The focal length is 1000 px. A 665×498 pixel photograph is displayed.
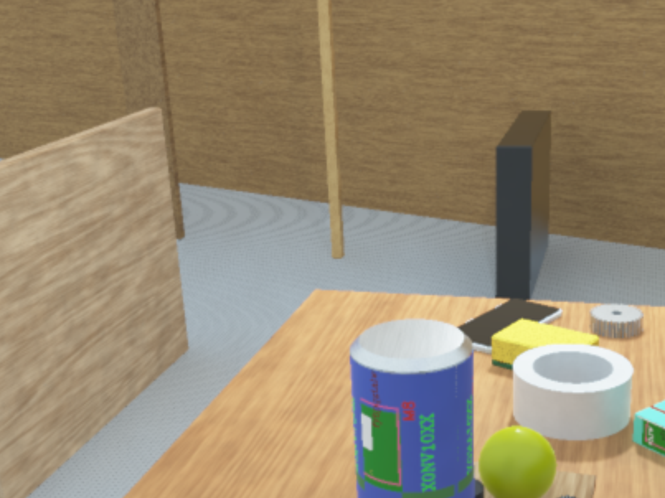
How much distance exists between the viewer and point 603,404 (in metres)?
0.86

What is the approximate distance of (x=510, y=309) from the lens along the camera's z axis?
1177mm

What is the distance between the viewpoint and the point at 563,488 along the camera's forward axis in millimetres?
548

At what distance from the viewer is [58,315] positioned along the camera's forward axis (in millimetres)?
2144

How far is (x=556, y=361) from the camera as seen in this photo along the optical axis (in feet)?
3.12

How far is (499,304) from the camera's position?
121.9 cm

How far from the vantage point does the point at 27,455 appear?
2.04 m

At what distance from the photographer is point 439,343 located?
1.365 feet

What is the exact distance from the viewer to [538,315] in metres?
1.15

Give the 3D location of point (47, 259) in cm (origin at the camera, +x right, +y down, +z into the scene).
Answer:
(-57.7, 2.4, 210.0)

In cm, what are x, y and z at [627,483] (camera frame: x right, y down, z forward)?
(24.4, 19.4, 79.7)
